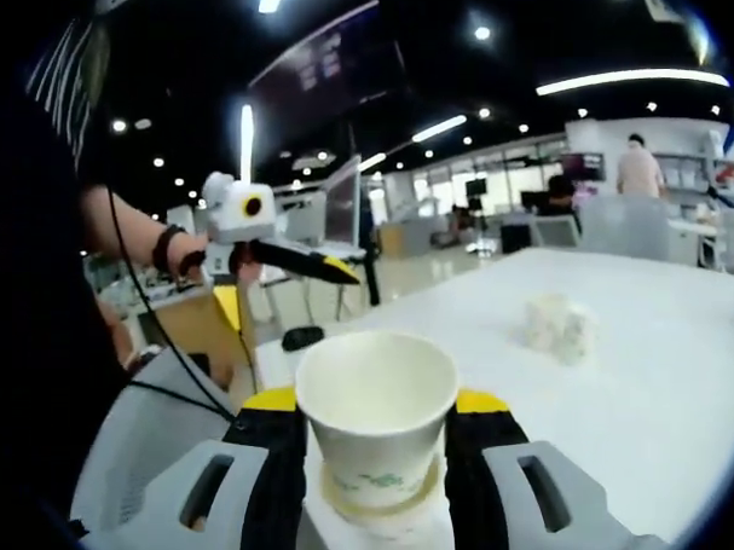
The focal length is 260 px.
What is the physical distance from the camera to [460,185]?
5265 mm

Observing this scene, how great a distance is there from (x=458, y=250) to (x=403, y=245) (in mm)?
1189

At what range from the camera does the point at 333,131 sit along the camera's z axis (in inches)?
165.69

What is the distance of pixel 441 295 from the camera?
677mm

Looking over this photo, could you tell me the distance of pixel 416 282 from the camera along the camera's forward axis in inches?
137.29

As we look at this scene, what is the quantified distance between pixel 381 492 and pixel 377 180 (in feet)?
19.079

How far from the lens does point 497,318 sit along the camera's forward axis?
18.78 inches

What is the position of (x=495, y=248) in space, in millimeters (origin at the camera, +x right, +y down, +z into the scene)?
(2341, -490, 4275)

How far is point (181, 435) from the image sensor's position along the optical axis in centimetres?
13.8

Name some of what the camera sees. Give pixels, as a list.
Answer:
- white paper cup (376,405)
- long white table (651,405)

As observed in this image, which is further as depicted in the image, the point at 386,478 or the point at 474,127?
the point at 474,127

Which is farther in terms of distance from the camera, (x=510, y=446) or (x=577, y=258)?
(x=577, y=258)

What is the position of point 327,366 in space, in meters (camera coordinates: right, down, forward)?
(-0.017, 0.039, 0.103)

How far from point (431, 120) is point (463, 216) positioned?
6.772 feet

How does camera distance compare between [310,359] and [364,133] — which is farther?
[364,133]

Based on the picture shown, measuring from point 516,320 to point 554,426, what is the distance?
0.286 meters

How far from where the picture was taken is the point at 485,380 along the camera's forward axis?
305mm

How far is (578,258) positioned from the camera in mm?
761
